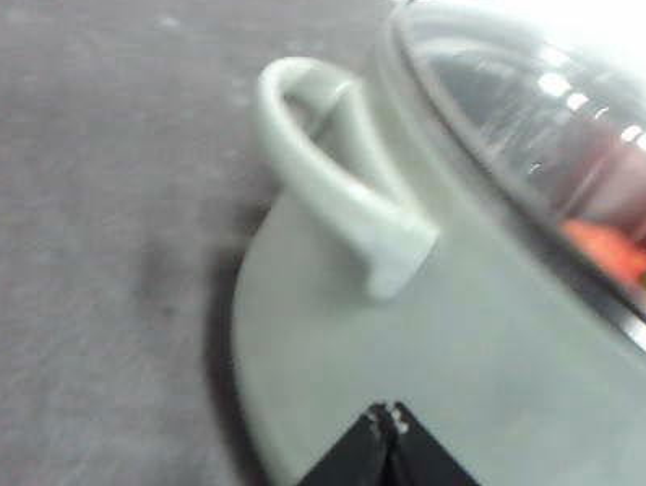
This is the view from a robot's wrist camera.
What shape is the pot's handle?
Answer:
A curved loop
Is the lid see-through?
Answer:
Yes, it is.
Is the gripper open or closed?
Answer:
It looks closed.
Determine how far the end effector tips are from the steamer at pixel (473, 360).
Answer:
56 millimeters
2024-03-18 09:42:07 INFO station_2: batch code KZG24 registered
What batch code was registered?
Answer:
The batch code registered was KZG24.
